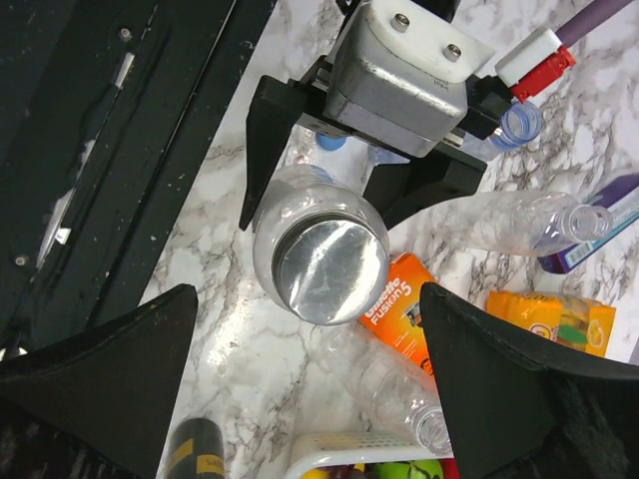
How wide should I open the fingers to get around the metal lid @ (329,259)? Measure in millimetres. Approx. 51 millimetres.
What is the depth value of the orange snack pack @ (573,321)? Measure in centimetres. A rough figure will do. Approx. 49 centimetres.
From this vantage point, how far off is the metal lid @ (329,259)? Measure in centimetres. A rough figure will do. Approx. 18 centimetres.
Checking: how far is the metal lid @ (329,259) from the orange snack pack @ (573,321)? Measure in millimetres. Approx. 454 millimetres.
